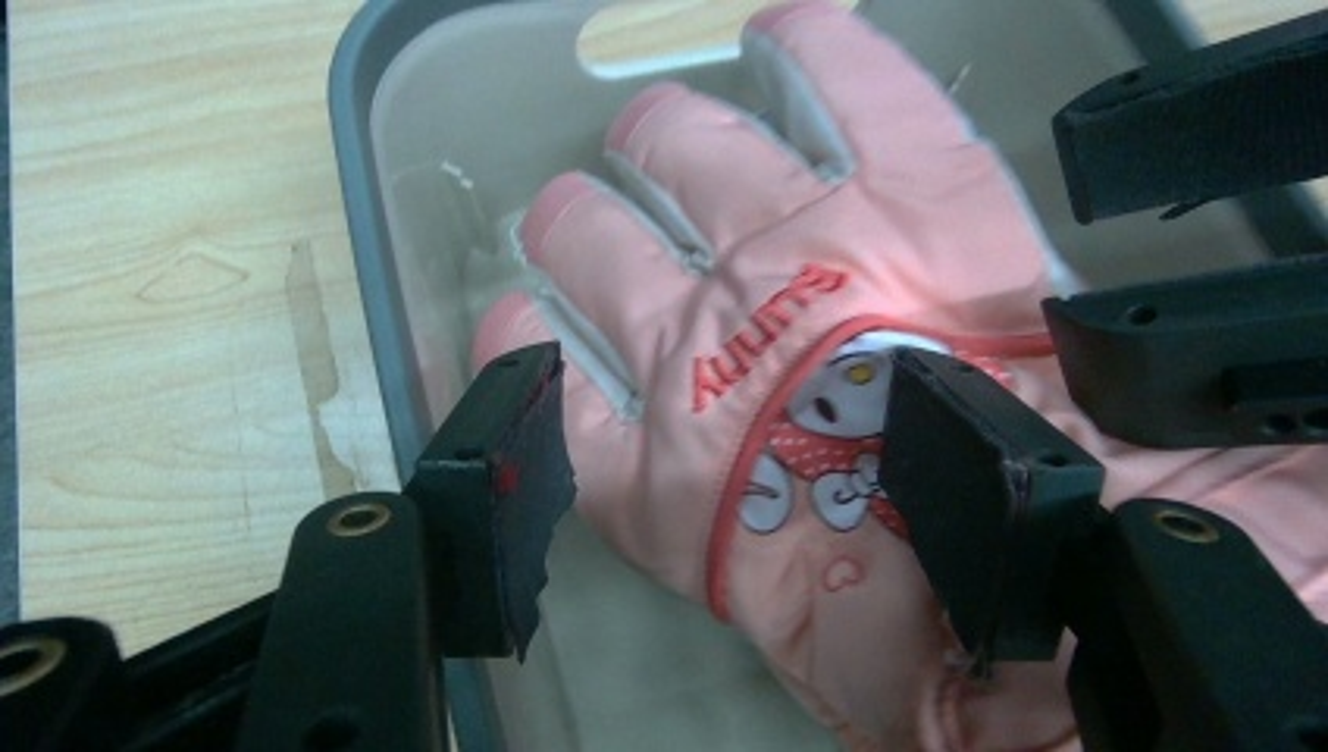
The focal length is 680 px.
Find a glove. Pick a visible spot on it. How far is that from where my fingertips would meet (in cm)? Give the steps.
Where the fingertips would meet: at (722, 421), depth ≈ 11.4 cm
Glove: at (809, 236), depth ≈ 11.0 cm
Ahead = object depth − fingertip depth = 11.0 − 11.4 = -0.4 cm
Right of the fingertips ≈ 1.4 cm
Down from the fingertips ≈ -3.0 cm
Straight-line distance = √(ahead² + right² + down²) = √((-0.4)² + 1.4² + (-3.0)²) = 3.3 cm
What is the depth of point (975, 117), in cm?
22.0
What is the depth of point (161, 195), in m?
0.217
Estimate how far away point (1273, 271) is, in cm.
7.5
